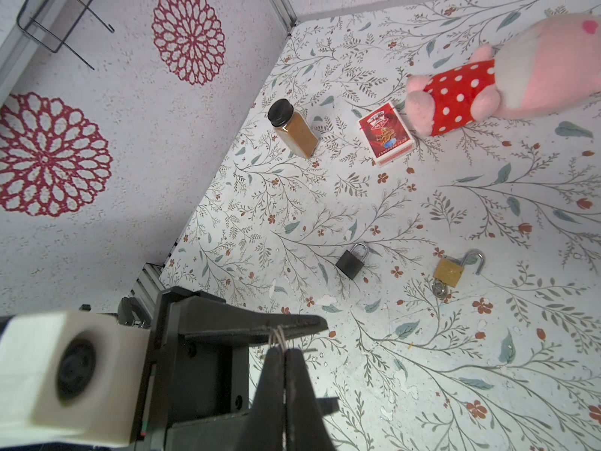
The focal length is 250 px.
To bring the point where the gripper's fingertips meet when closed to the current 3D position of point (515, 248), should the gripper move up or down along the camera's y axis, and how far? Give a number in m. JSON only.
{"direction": "up", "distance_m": 0.024}

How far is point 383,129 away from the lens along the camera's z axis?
0.400m

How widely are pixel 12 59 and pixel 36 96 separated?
58 millimetres

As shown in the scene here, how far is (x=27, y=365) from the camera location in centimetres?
7.5

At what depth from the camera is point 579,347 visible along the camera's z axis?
251 millimetres

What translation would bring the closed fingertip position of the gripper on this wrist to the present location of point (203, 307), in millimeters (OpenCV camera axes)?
(-48, -5, 44)

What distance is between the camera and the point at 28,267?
0.466m

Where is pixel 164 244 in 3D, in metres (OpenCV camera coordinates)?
(-0.369, 0.048, 0.662)

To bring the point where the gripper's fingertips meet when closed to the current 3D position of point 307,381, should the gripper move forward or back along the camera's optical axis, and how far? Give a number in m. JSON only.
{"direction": "back", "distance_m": 0.019}

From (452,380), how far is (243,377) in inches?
9.31

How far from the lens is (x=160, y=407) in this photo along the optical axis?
119 mm

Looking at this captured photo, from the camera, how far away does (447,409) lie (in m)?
0.279

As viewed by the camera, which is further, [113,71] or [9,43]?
[113,71]

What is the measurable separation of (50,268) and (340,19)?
0.802 m

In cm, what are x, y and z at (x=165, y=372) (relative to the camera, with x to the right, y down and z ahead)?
(-6.9, 7.0, 12.7)

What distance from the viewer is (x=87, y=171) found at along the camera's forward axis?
48.3 cm

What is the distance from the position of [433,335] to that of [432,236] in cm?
11.2

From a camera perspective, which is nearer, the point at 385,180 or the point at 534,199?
the point at 534,199

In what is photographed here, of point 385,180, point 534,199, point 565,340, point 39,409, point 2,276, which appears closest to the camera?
point 39,409

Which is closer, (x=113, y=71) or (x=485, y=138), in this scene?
(x=485, y=138)

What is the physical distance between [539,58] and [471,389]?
0.324 meters

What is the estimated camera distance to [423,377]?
0.297 m

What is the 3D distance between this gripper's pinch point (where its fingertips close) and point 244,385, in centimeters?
10.3

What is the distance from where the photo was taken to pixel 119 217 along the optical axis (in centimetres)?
55.6

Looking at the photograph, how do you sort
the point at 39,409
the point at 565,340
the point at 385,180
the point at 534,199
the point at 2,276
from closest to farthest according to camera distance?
the point at 39,409
the point at 565,340
the point at 534,199
the point at 385,180
the point at 2,276

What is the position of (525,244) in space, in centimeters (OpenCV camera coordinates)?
(24.6, 1.9, 29.2)

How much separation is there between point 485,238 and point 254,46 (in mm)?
677
